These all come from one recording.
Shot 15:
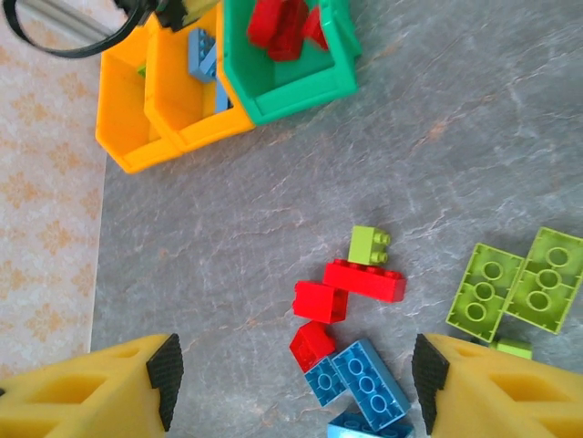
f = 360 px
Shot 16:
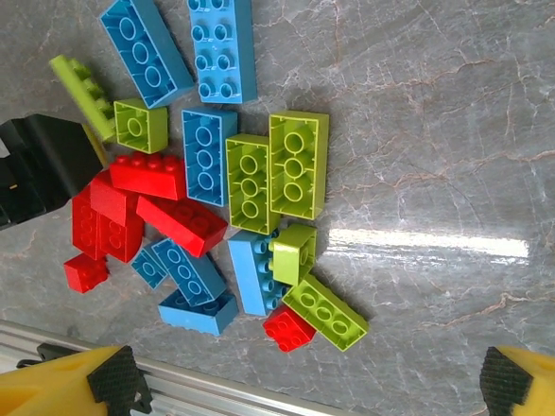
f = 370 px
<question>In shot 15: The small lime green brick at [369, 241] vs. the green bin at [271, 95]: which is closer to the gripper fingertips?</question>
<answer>The small lime green brick.</answer>
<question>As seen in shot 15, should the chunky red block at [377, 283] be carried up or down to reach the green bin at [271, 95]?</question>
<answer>Up.</answer>
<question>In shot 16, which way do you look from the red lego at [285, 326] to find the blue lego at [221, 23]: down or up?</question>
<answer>Up.</answer>
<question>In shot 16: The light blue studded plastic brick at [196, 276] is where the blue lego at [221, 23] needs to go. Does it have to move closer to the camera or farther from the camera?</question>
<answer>Farther.</answer>
